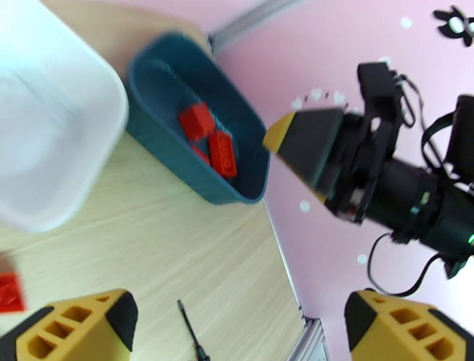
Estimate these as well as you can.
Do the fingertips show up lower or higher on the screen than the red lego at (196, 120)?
lower

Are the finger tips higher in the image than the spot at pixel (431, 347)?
yes

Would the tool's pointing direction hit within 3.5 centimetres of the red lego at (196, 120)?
no

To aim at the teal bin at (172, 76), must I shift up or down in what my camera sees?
up

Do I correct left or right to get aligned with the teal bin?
left

